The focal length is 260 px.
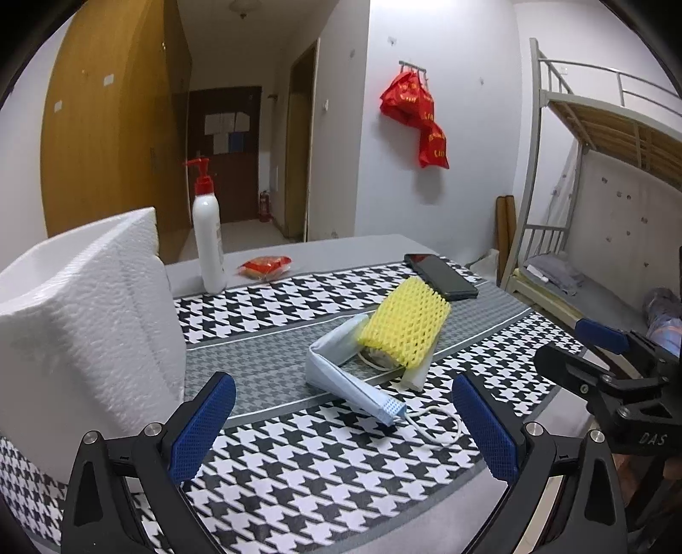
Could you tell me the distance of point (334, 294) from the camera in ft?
1.255

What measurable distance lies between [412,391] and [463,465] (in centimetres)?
9.1

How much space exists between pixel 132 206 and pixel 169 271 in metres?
1.179

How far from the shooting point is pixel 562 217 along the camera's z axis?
1.511 metres

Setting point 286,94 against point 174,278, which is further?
point 286,94

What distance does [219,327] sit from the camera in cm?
30.1

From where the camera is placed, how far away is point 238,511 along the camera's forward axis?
0.406 ft

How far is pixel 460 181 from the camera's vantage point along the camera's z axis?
1599 mm

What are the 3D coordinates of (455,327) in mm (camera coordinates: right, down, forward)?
(150, 41, 327)

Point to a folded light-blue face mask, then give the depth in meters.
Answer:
[341, 375], 0.192 meters

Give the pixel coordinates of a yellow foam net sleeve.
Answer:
(405,326)

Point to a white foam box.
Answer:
(85,320)

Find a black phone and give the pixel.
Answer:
(443, 277)

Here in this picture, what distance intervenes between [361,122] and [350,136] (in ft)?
0.464

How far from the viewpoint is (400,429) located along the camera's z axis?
0.196 m

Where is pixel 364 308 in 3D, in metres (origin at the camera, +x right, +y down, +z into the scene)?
(0.030, 0.016, 0.356)

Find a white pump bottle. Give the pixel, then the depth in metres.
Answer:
(209, 239), 0.325 metres

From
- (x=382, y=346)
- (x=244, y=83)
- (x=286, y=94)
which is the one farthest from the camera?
(x=244, y=83)

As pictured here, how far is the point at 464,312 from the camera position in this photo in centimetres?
36.3

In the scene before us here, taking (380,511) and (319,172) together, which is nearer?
(380,511)

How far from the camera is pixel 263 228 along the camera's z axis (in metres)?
3.264

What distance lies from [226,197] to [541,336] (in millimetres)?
3878

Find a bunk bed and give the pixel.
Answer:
[605, 301]
